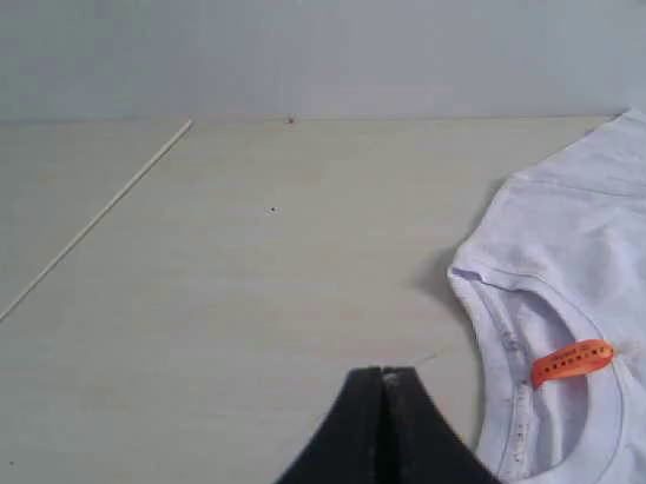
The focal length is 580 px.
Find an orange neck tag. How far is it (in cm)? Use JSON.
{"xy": [587, 356], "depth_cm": 33.7}
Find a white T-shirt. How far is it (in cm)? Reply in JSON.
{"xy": [595, 244], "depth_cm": 44.5}
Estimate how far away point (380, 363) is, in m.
0.37
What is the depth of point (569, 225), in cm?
47.2
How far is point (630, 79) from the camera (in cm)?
62.0
